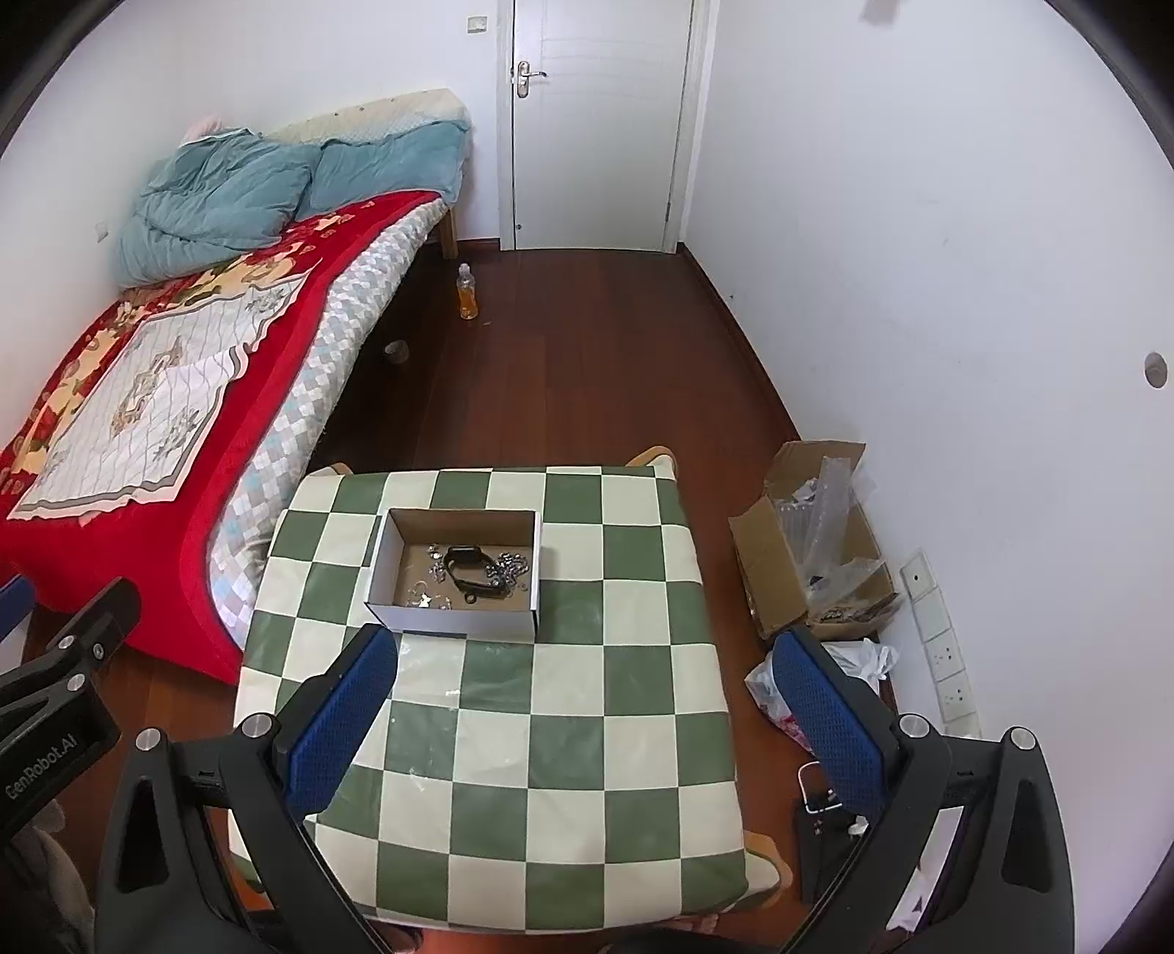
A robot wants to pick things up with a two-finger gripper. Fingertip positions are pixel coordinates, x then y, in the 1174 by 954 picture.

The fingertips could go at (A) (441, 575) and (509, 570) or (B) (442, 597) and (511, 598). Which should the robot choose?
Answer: A

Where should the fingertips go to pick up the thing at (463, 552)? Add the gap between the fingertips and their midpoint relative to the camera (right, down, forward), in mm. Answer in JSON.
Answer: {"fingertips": [[440, 573], [511, 572]], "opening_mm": 85, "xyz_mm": [-126, 87, 513]}

